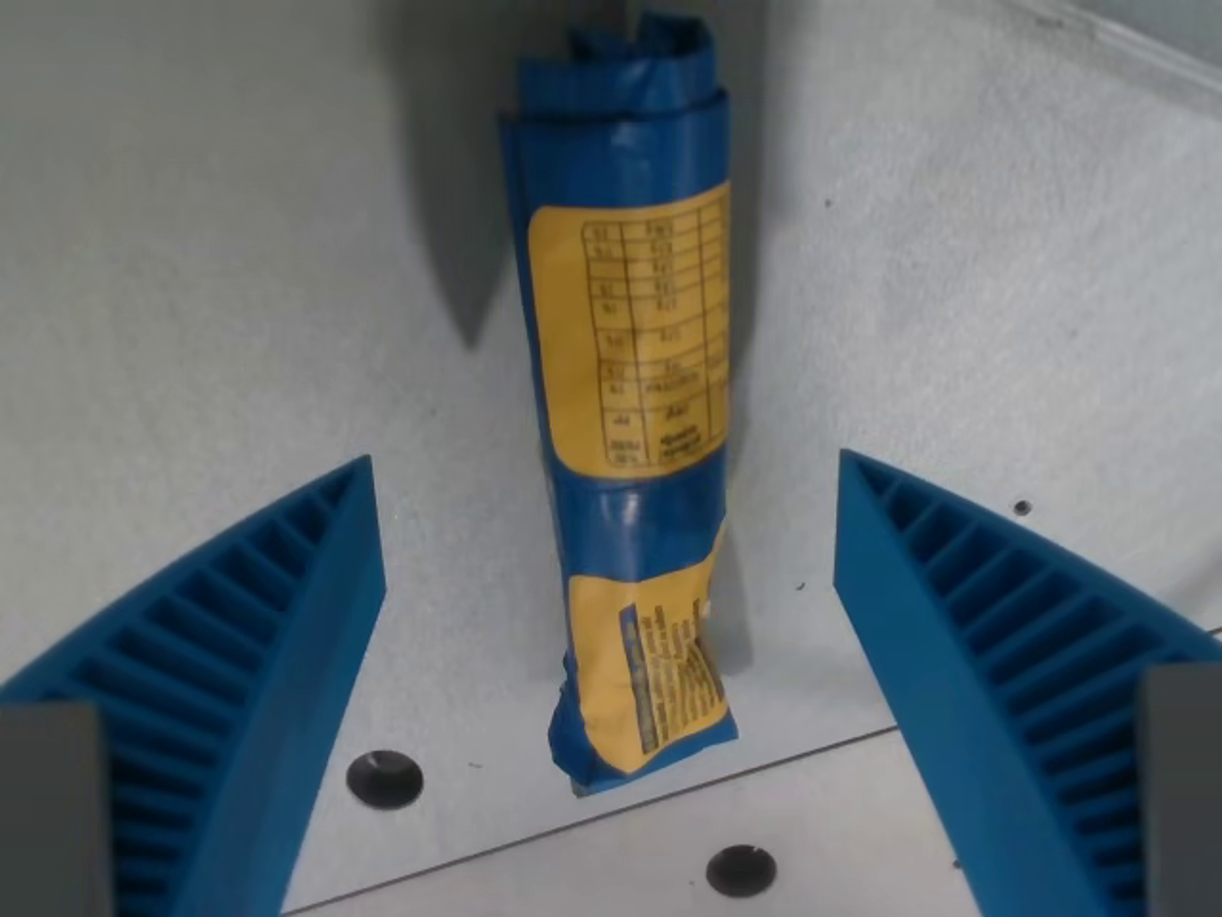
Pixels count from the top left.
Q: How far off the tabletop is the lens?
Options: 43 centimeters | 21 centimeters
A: 21 centimeters
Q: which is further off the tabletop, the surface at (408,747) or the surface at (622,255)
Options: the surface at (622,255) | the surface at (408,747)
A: the surface at (622,255)
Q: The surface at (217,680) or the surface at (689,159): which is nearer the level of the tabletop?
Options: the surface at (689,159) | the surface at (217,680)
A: the surface at (689,159)
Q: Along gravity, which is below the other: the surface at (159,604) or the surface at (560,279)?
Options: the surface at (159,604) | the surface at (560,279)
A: the surface at (560,279)
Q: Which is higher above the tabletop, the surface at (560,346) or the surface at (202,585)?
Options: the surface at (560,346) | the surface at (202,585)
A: the surface at (202,585)
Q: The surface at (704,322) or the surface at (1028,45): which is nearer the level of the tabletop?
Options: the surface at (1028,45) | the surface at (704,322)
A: the surface at (1028,45)
